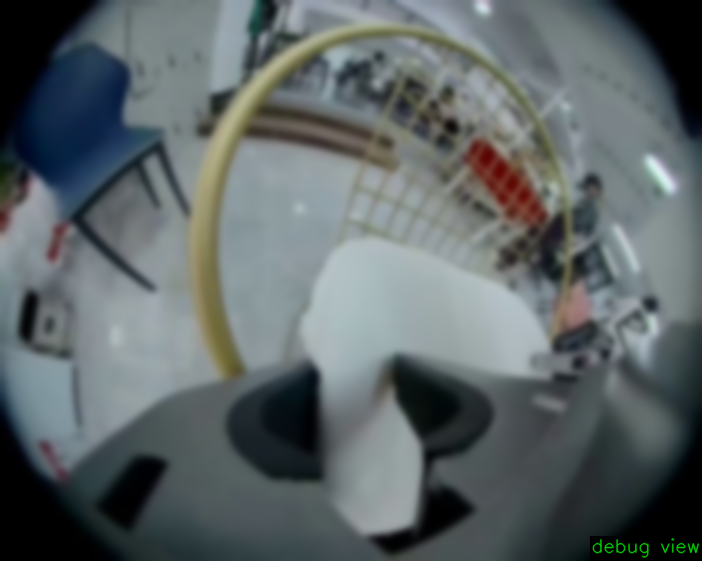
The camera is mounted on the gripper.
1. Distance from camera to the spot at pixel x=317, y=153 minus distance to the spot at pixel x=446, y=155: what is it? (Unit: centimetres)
roughly -75.8 centimeters
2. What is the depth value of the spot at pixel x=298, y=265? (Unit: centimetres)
roughly 65.8 centimeters
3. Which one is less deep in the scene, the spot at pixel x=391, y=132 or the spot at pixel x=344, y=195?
the spot at pixel x=344, y=195
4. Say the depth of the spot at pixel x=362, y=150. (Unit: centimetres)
roughly 120.6 centimeters
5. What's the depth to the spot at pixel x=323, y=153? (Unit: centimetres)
roughly 111.4 centimeters
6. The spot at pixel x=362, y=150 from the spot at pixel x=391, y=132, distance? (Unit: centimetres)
roughly 72.1 centimeters
